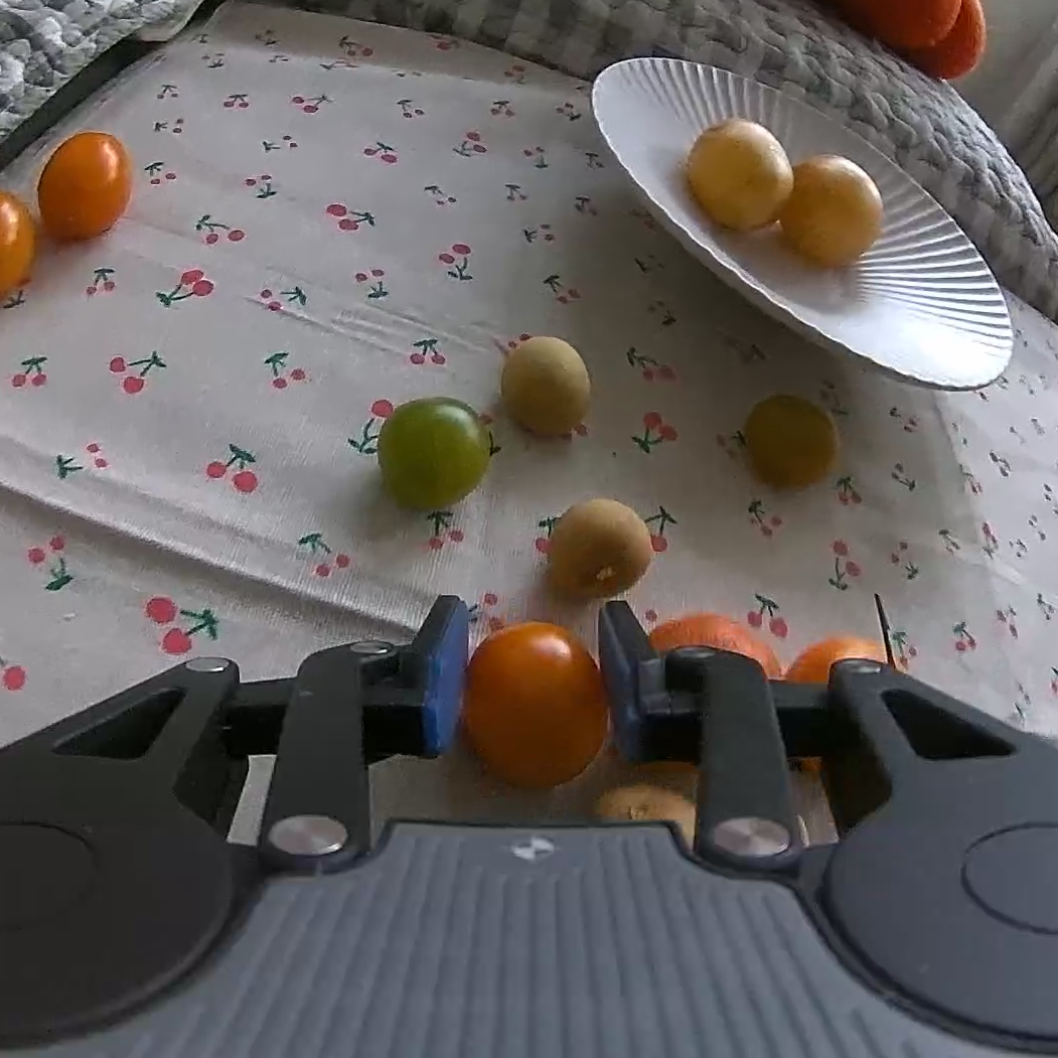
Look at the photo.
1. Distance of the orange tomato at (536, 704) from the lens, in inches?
5.3 in
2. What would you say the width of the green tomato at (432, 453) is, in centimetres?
2.9 cm
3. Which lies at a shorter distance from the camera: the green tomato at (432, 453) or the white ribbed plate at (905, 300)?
the green tomato
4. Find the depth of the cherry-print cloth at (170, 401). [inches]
7.2 in
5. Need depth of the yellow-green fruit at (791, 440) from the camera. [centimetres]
22.9 cm
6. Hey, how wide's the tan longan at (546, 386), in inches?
1.0 in
